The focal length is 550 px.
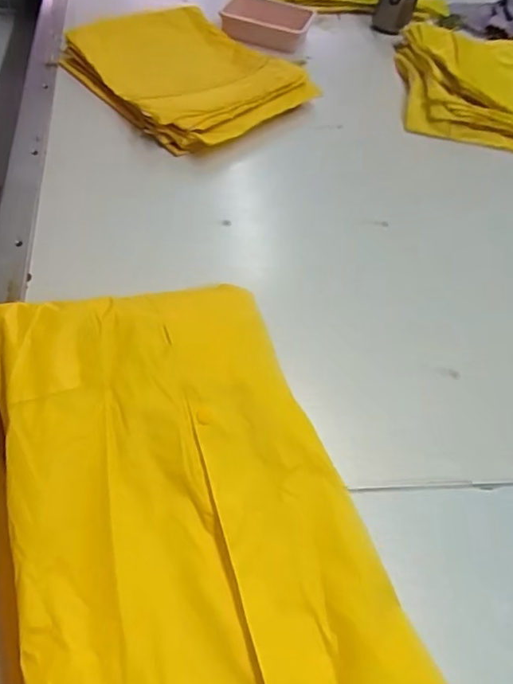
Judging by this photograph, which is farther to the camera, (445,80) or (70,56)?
(445,80)

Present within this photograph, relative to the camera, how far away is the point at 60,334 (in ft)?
1.433

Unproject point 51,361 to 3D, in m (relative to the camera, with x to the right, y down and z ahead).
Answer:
(-0.164, 0.015, 0.422)

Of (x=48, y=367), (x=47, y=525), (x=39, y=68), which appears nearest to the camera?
(x=47, y=525)

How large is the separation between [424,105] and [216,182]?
421 millimetres

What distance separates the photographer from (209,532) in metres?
0.405

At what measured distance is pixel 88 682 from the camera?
1.140ft

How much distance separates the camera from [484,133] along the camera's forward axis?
3.166ft

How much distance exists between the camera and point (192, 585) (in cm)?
38.8

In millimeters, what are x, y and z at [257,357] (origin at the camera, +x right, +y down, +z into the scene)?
(-2, 12, 473)

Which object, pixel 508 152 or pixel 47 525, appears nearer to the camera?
pixel 47 525

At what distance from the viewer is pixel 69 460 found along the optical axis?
0.389 m

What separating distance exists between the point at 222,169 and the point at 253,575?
58.8 cm

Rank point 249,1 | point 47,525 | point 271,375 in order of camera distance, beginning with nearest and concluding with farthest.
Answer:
point 47,525
point 271,375
point 249,1

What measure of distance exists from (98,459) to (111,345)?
9.3 cm

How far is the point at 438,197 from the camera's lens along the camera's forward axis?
2.886ft

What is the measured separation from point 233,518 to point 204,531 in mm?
22

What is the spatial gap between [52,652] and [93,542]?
67 mm

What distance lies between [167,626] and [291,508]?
0.116 metres

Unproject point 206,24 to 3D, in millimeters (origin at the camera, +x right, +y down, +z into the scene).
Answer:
(-93, -581, 958)

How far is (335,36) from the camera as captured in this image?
45.19 inches

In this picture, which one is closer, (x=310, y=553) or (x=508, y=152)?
(x=310, y=553)

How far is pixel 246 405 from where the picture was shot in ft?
1.480
